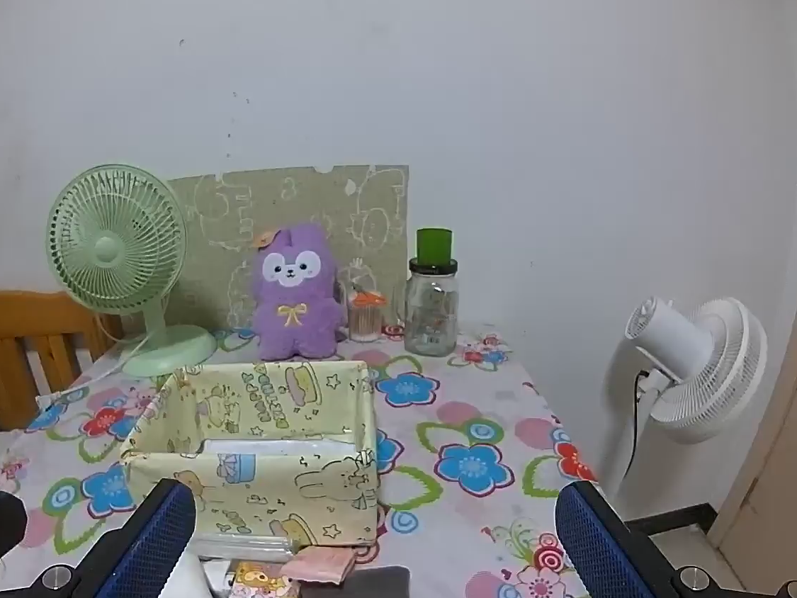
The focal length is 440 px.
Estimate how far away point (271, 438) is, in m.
0.443
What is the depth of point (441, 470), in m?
0.419
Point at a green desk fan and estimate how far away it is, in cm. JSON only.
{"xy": [115, 227], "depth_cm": 47.6}
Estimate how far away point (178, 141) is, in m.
0.629
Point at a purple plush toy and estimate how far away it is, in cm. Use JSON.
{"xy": [297, 317], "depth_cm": 63.1}
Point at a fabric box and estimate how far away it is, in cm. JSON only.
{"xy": [285, 463], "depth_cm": 28.5}
